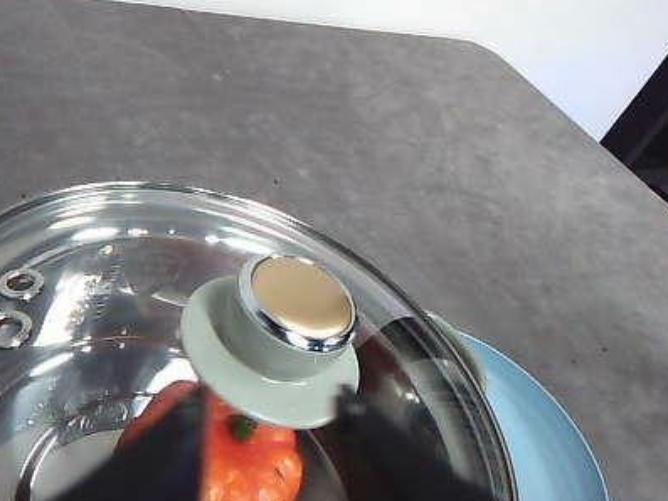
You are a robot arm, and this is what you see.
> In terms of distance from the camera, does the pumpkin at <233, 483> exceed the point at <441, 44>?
No
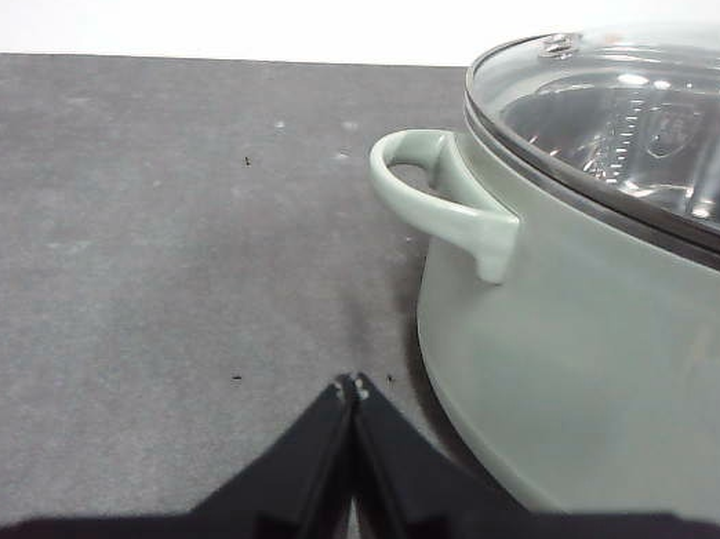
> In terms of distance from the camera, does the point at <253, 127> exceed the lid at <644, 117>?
Yes
